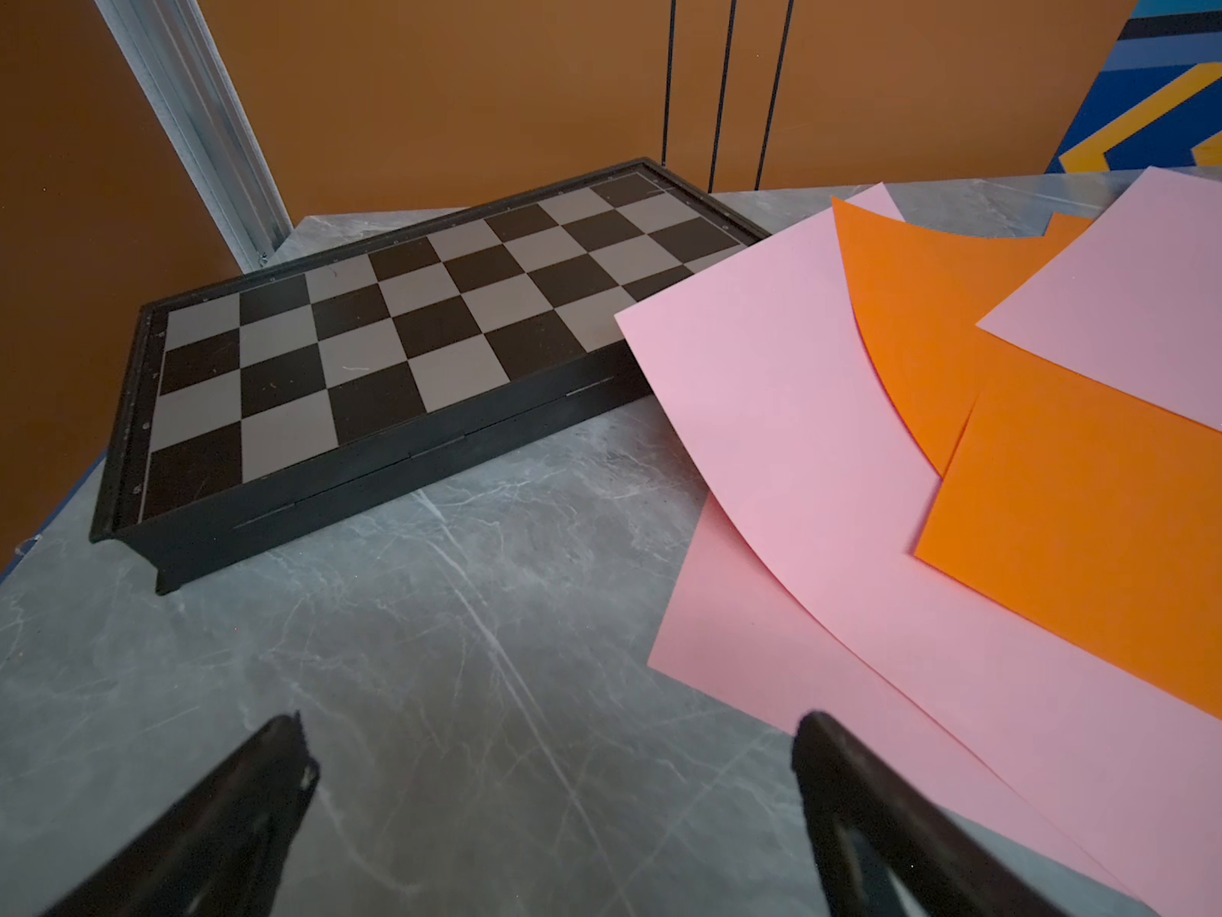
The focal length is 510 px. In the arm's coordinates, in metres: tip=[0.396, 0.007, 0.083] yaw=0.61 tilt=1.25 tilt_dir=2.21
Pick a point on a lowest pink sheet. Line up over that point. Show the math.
Lowest pink sheet: at (773, 636)
Spot straight below the gripper: (573, 824)
Gap right in the image ≈ 0.069 m
Gap up in the image ≈ 0.048 m
Image right, in the arm's axes = (cos(yaw), sin(yaw)) = (cos(0.61), sin(0.61)) = (0.820, 0.573)
Image up, in the arm's axes = (-sin(yaw), cos(yaw)) = (-0.573, 0.820)
Move = gap right × image right + gap up × image up = 0.069 × (0.820, 0.573) + 0.048 × (-0.573, 0.820) = (0.029, 0.079) m
Goal = tip + move = (0.396, 0.007) + (0.029, 0.079) = (0.425, 0.086) m
Length of the move = √(0.029² + 0.079²) = 0.084 m
Lined up already (within 0.02 m)? 0.084 ≥ 0.02, so no
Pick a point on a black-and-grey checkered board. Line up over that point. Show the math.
Black-and-grey checkered board: at (407, 342)
Spot straight below the gripper: (573, 824)
Gap right in the image ≈ -0.068 m
Gap up in the image ≈ 0.163 m
Image right, in the arm's axes = (cos(yaw), sin(yaw)) = (cos(0.61), sin(0.61)) = (0.820, 0.573)
Image up, in the arm's axes = (-sin(yaw), cos(yaw)) = (-0.573, 0.820)
Move = gap right × image right + gap up × image up = -0.068 × (0.820, 0.573) + 0.163 × (-0.573, 0.820) = (-0.149, 0.095) m
Goal = tip + move = (0.396, 0.007) + (-0.149, 0.095) = (0.247, 0.102) m
Length of the move = √((-0.149)² + 0.095²) = 0.177 m
Lined up already (within 0.02 m)? 0.177 ≥ 0.02, so no
